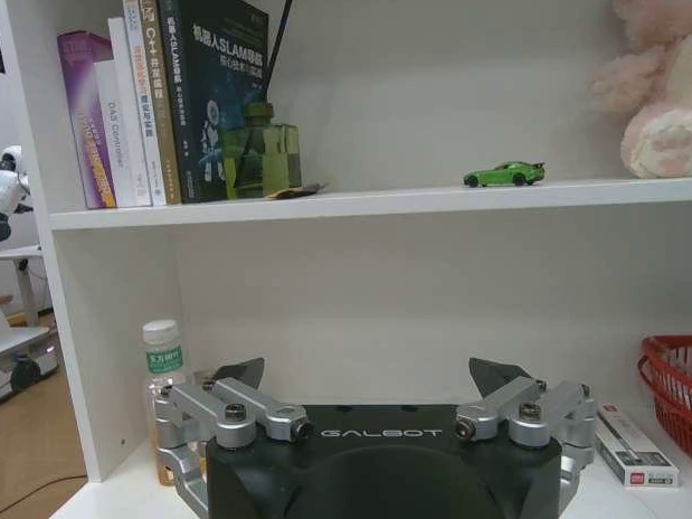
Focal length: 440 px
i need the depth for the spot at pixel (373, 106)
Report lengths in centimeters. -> Roughly 63.7 cm
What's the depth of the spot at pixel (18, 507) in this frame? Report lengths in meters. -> Roughly 1.579 m
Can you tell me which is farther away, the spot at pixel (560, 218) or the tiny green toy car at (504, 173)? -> The spot at pixel (560, 218)
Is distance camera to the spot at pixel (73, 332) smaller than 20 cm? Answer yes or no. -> No
